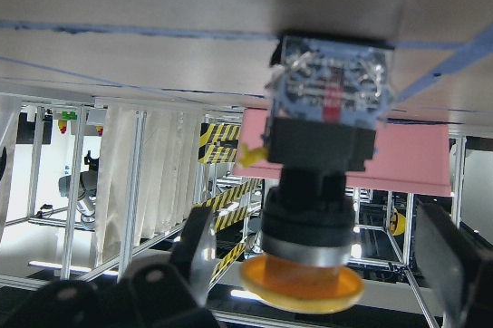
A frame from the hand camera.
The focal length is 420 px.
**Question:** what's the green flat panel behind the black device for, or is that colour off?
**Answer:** The panel is pink, not green; purpose unclear

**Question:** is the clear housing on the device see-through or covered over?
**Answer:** see-through, parts visible inside

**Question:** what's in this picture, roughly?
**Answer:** A wrist-camera view of a black device with a clear top and an orange round end, in front of a pale surface with blue lines, a pink panel and metal framing with striped tape.

**Question:** Alignment to the point at x=304, y=283, two components please: lateral and vertical.
**Answer:** Left: 0.5 centimetres / down: 0.7 centimetres.

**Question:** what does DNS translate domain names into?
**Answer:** IP addresses

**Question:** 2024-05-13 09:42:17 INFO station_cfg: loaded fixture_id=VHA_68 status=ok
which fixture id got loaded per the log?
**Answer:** VHA_68

